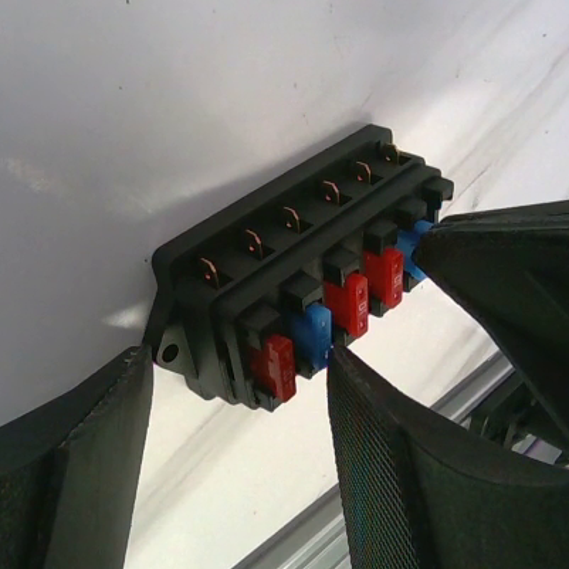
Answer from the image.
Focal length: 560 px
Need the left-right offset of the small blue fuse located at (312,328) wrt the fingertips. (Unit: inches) 1.0 right
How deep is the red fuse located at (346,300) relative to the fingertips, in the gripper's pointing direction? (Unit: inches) 0.4
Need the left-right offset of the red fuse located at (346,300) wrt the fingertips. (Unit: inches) 1.4 right
